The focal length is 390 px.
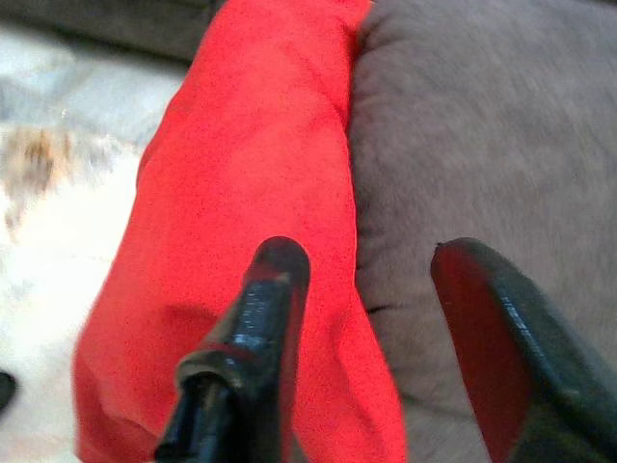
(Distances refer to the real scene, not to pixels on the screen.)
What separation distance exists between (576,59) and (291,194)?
0.608 ft

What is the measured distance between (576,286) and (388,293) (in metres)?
0.094

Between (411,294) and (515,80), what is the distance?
0.407 ft

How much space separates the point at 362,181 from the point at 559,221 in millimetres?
97

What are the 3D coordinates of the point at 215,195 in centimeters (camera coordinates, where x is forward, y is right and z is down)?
(16.4, -3.9, -1.4)

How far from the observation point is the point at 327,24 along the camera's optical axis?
22.7 cm

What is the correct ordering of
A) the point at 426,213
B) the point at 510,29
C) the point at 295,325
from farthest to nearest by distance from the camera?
the point at 510,29, the point at 426,213, the point at 295,325

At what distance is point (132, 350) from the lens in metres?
0.164

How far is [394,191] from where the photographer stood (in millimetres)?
185

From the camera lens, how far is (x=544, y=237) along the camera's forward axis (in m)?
0.184

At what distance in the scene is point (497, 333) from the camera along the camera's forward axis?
6.9 centimetres

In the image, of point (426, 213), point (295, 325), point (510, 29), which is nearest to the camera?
point (295, 325)

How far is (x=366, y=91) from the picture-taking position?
0.210m

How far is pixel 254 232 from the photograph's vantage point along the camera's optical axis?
15.6cm

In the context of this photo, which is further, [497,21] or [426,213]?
[497,21]

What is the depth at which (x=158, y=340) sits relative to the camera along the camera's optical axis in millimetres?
155

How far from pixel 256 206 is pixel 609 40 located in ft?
0.774

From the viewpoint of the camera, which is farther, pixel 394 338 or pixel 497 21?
pixel 497 21

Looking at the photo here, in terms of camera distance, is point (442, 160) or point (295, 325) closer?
point (295, 325)

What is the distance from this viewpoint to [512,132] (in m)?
0.189

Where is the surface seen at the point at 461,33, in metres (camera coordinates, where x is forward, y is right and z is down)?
(0.211, 0.083, -0.106)

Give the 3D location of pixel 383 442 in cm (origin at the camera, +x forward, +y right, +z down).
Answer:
(15.6, 3.0, 8.6)

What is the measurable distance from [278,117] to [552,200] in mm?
138
